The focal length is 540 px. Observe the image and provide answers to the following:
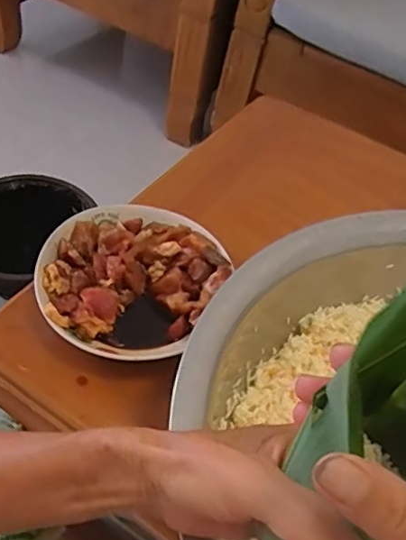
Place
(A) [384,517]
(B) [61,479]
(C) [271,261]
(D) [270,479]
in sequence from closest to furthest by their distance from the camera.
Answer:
(A) [384,517] < (D) [270,479] < (B) [61,479] < (C) [271,261]

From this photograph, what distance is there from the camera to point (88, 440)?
0.830 ft

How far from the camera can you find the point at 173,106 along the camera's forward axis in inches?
52.30

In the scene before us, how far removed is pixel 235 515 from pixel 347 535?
4.2cm

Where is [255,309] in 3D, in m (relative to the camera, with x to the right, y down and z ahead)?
(0.038, 0.030, 0.406)

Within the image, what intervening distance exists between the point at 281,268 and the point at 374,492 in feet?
0.87

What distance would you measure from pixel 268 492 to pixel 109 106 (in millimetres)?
1473

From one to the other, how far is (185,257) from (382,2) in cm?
110.6

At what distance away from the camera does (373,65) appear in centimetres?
116.6

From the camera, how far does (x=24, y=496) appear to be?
0.835 feet

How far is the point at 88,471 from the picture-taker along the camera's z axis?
25.1 cm

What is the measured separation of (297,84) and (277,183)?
2.029ft

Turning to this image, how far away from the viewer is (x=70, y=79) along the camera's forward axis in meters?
1.71

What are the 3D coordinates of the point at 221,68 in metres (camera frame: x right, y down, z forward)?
(0.036, -0.445, 1.269)

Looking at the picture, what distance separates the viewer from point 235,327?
38.3cm

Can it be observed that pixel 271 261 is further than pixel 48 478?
Yes

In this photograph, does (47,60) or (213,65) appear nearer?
(213,65)

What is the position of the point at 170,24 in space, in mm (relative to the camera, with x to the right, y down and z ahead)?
(-80, -551, 1282)

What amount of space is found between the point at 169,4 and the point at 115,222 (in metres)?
0.88

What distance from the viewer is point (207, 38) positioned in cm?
122.6

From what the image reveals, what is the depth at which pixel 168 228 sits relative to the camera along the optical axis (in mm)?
541

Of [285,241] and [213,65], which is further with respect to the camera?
[213,65]

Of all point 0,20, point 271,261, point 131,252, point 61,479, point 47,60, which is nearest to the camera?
point 61,479
